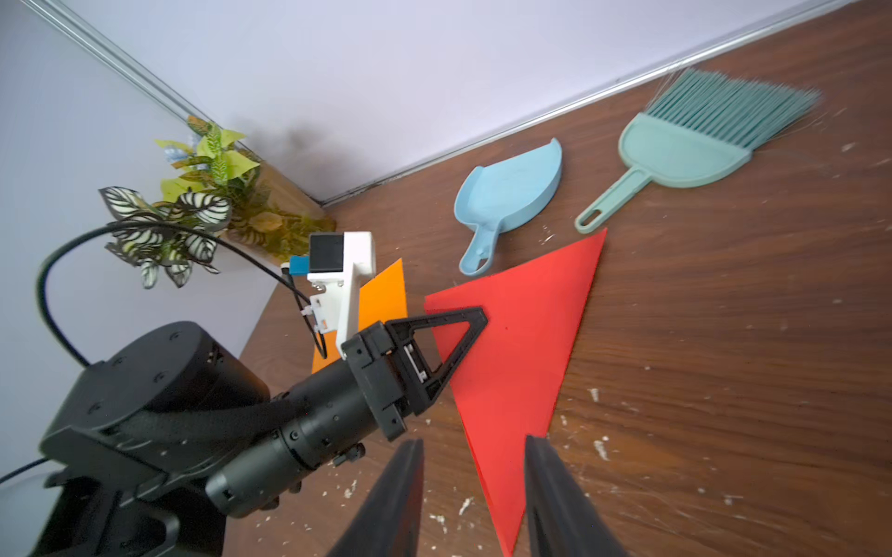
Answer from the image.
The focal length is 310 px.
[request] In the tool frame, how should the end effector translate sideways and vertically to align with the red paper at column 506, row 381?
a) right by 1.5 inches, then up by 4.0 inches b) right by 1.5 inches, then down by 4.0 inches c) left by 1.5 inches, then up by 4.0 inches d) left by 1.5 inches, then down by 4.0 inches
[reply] b
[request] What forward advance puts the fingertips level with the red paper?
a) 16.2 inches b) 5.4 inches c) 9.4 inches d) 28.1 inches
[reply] b
